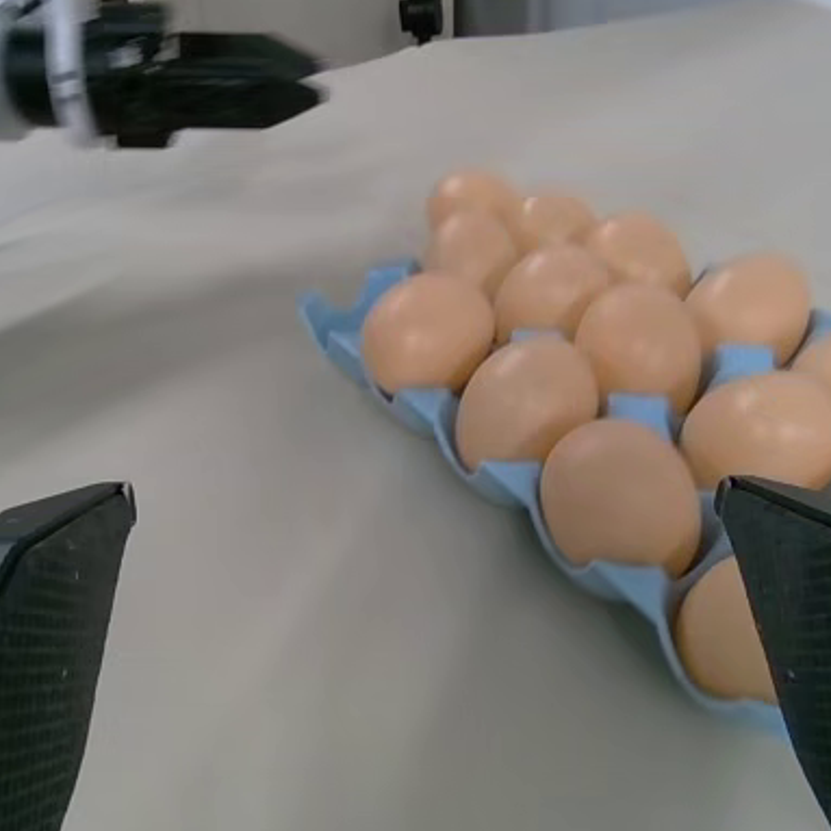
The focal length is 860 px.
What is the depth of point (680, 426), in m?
0.284
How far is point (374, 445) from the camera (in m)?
0.319
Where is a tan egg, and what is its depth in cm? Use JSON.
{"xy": [619, 500], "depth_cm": 23.9}
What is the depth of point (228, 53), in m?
0.366
